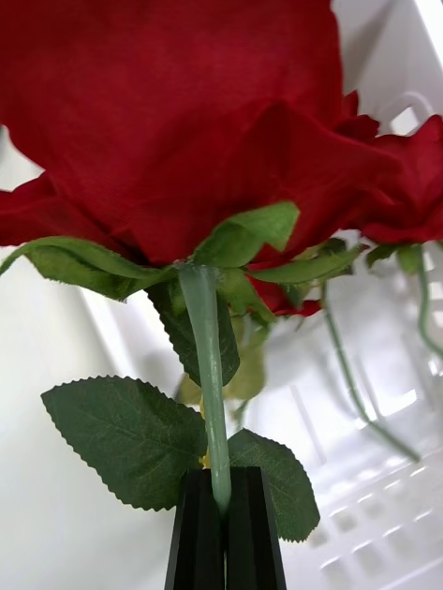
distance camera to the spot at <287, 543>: 287 millimetres.
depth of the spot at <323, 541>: 278 millimetres.
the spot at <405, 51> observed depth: 234 millimetres.
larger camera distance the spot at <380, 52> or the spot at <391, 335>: The spot at <391, 335>.
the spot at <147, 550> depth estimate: 307 millimetres.
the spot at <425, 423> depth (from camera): 314 millimetres.
